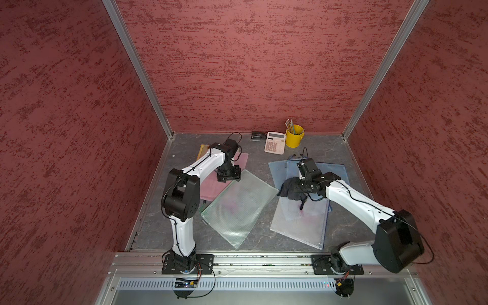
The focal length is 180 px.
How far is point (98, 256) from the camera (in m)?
0.69
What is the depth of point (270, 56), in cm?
86.4
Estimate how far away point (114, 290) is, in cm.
70.0
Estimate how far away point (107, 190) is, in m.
0.72
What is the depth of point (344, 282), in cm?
72.2
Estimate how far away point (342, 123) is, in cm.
120.3
